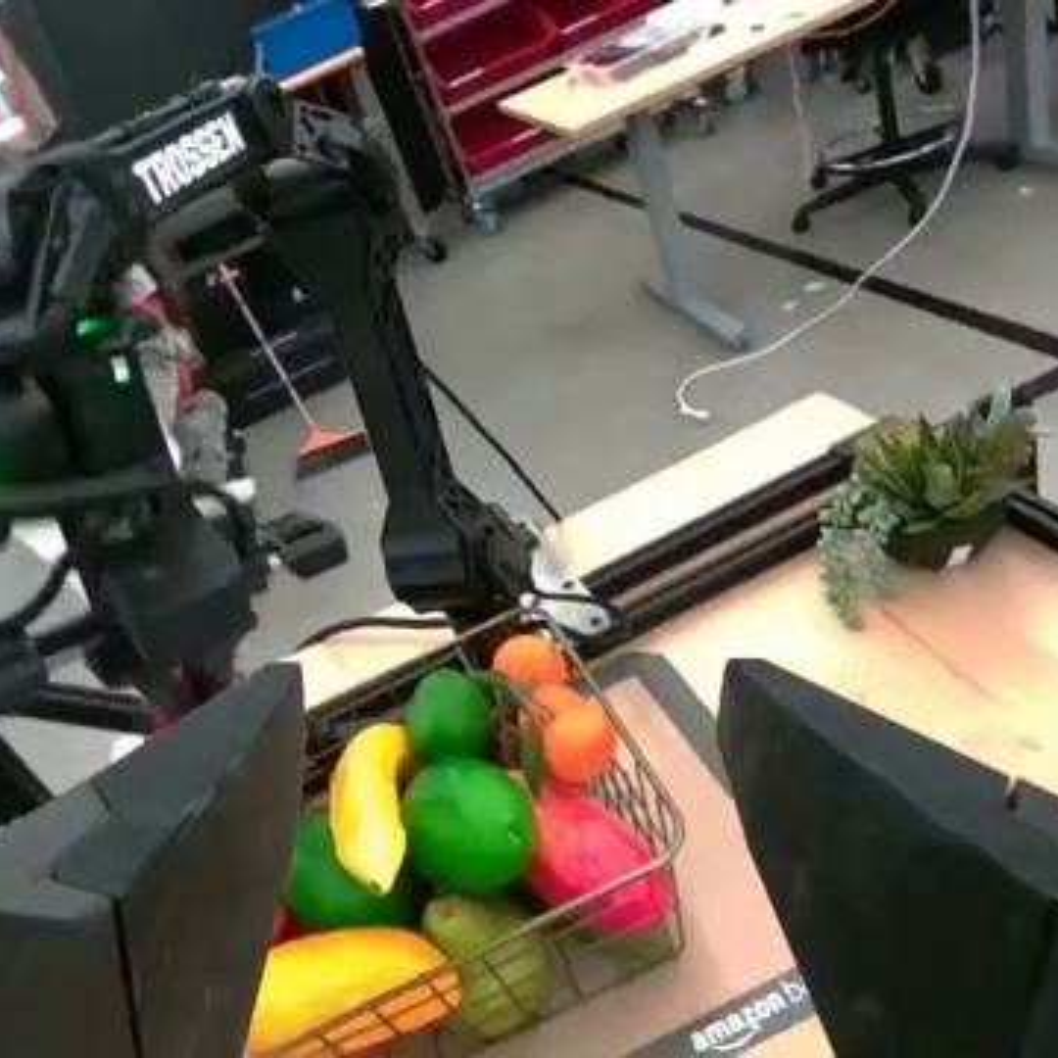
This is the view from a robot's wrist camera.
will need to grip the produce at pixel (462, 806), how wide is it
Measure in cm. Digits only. 6.3
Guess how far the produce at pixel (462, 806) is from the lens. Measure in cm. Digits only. 47.5
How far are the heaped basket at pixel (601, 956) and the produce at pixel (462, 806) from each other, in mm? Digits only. 143
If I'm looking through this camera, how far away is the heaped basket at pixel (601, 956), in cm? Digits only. 53.5
